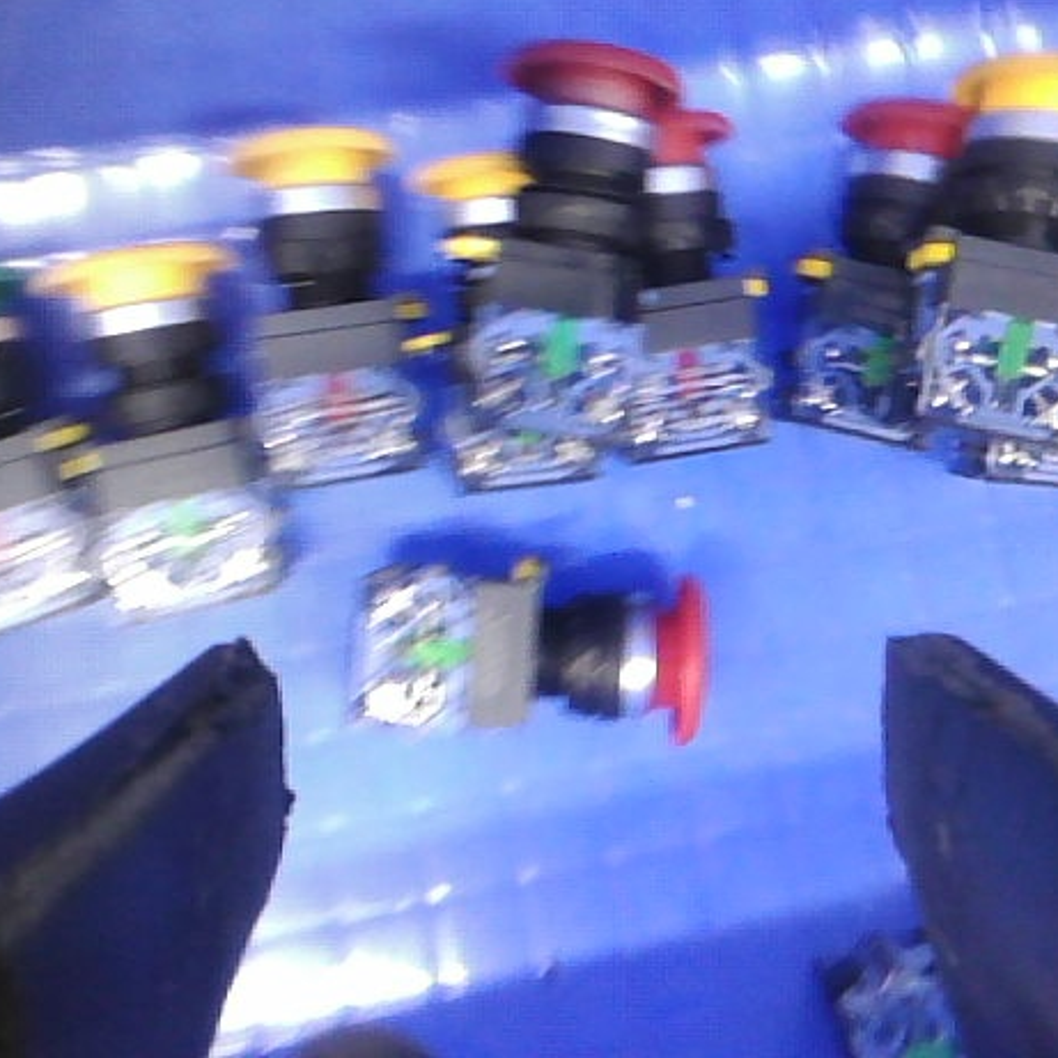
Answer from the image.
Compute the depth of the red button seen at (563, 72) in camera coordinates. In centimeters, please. About 21.8 centimeters.
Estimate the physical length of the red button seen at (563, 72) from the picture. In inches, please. About 1.3 inches.
